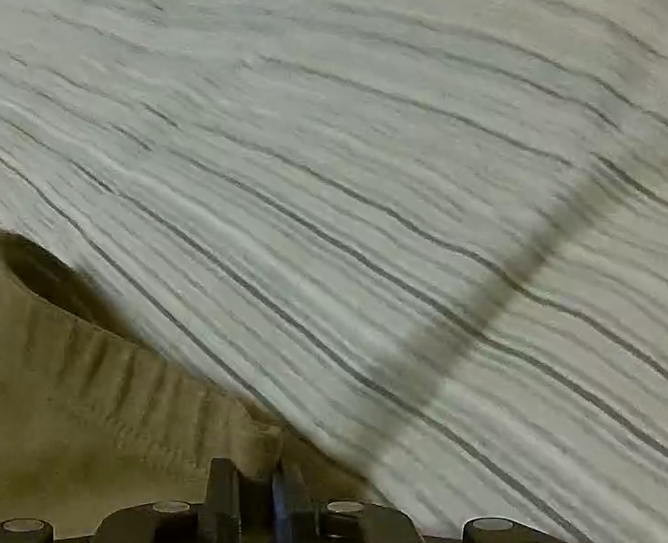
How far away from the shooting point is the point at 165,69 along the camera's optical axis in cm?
29.8

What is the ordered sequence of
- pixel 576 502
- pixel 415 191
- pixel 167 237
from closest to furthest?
pixel 576 502 → pixel 415 191 → pixel 167 237

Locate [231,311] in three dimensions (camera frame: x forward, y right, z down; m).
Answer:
(0.202, -0.031, 0.012)

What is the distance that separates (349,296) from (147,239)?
0.305ft

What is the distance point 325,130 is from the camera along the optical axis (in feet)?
0.718

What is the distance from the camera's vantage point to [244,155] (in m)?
0.234

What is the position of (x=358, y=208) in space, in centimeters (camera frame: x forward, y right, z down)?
(19.7, 0.7, -1.8)

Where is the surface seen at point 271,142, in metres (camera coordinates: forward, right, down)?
(0.230, -0.021, -0.045)

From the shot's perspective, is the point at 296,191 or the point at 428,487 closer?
the point at 428,487

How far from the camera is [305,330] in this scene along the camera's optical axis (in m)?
0.185

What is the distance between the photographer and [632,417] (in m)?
0.133

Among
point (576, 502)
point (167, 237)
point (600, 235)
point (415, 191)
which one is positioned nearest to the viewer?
point (576, 502)

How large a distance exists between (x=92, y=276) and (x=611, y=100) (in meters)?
0.189

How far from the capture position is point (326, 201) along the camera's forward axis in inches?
8.03

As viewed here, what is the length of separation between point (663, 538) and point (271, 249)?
137 mm

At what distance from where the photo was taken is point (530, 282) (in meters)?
0.161

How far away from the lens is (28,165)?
0.331m

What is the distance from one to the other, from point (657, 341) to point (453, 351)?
50 mm

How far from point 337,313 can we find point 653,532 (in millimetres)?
100

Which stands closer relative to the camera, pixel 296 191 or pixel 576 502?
pixel 576 502

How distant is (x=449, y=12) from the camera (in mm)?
215

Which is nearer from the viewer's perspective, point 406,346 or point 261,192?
point 406,346
